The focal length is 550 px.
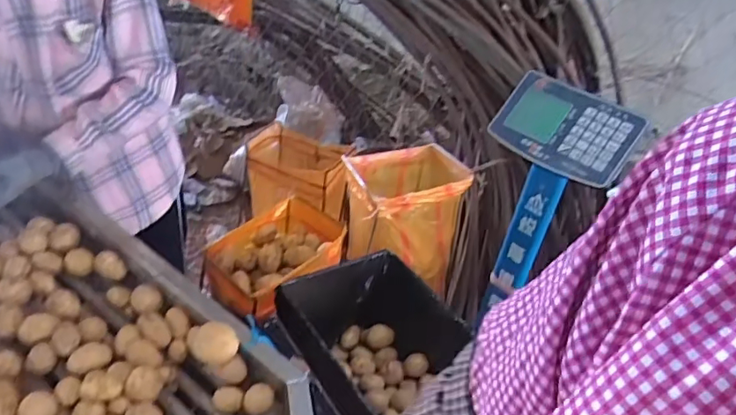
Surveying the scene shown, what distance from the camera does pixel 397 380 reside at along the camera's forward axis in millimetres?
1011

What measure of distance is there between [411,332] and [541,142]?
469 millimetres

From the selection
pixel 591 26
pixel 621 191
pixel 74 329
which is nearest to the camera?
pixel 621 191

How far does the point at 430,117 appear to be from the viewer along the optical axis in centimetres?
245.6

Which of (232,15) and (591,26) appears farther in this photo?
(232,15)

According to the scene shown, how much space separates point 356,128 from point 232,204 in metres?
0.659

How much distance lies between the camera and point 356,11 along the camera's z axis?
89.41 inches

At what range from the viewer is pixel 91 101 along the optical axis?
2.924 feet

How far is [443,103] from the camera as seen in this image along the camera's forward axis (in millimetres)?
1873

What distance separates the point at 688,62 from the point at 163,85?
6.585 ft

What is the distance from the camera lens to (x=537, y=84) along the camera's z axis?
0.940 meters

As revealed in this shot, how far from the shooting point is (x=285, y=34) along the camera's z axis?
2.593 metres

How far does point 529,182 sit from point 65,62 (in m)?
0.796

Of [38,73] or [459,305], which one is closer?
[38,73]

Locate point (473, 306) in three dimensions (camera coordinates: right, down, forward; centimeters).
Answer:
(30.3, 28.4, 158.1)

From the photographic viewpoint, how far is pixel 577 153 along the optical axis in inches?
34.97

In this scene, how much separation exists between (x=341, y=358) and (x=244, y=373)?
1.395 ft

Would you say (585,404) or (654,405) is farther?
(585,404)

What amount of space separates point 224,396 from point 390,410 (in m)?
0.394

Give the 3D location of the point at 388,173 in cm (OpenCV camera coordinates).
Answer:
(5.5, -9.2, 146.8)

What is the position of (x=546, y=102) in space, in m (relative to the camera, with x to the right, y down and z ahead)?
(0.301, -0.177, 0.928)

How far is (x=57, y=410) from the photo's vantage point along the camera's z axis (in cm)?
62.1

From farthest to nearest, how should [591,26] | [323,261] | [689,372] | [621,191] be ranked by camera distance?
[591,26], [323,261], [621,191], [689,372]
